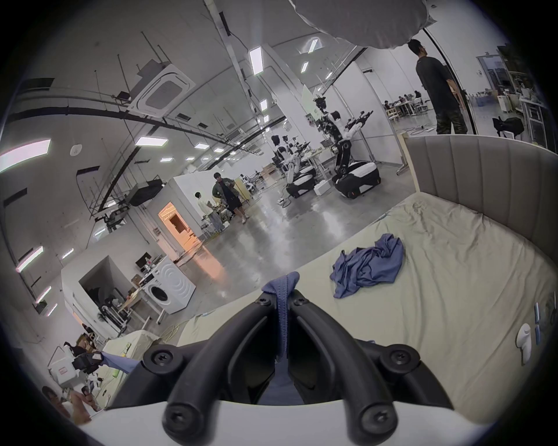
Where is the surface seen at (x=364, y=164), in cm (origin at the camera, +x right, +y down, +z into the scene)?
(133.6, -92.8, 228.2)

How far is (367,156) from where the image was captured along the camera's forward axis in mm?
2976

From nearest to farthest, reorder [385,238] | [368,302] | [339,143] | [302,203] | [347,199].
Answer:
[368,302], [385,238], [339,143], [347,199], [302,203]

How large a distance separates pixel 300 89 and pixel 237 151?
3973 mm

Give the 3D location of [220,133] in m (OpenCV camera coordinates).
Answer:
(-2.922, -4.492, 7.176)

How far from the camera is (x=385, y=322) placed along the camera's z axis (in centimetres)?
40.5

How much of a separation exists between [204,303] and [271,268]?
1.23 m

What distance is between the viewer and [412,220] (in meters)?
0.67

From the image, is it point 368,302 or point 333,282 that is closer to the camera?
point 368,302

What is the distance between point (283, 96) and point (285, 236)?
5.15 metres

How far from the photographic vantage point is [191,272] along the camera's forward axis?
3888mm

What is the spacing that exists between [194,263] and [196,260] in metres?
0.11

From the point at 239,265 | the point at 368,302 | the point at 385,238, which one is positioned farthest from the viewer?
the point at 239,265

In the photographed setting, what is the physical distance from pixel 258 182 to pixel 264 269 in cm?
579.2

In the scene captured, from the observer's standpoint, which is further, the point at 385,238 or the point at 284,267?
the point at 284,267

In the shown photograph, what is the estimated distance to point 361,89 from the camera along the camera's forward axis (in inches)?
67.78

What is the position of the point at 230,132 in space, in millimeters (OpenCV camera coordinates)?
(-2413, -4509, 7222)

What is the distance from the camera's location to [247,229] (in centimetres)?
427.3

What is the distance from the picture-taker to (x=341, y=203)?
2.41m

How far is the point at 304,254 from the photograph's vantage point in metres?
1.88

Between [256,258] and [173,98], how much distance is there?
11.150 feet

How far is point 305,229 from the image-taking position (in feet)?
7.91

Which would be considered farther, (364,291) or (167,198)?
(167,198)
